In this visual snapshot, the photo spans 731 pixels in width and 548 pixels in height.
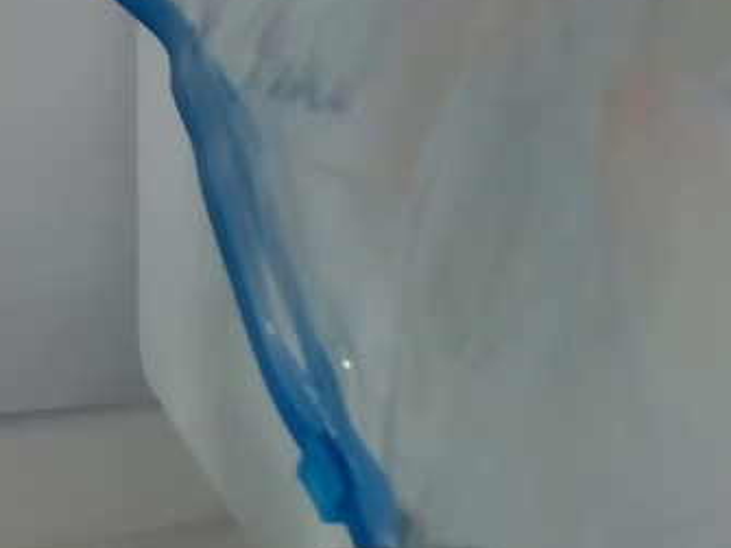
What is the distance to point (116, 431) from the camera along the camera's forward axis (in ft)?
4.676

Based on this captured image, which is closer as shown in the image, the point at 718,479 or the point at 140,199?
the point at 718,479

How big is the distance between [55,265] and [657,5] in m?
0.627

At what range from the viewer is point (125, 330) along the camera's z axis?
0.919 meters

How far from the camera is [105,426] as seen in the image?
1.419 meters

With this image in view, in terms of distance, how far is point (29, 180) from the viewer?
860mm

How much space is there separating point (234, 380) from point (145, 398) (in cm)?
28.9

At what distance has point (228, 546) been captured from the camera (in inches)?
60.96

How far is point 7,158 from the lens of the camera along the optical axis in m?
0.850

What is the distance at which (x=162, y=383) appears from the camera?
820 millimetres

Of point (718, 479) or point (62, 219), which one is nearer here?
point (718, 479)

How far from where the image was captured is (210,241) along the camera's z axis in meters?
0.688

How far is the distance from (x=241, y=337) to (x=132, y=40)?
27.4 centimetres

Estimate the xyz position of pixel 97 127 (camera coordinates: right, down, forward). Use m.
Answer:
(-0.173, -0.094, 0.859)

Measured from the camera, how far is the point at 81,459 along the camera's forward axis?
4.688 feet

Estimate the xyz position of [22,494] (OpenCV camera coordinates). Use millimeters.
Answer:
(-368, 237, 1430)

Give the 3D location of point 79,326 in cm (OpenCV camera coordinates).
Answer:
(-19.5, 3.6, 90.9)

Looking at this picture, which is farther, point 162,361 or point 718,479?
point 162,361

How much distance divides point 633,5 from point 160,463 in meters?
1.196

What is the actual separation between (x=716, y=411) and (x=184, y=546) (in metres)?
1.286

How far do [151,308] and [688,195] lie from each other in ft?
1.825
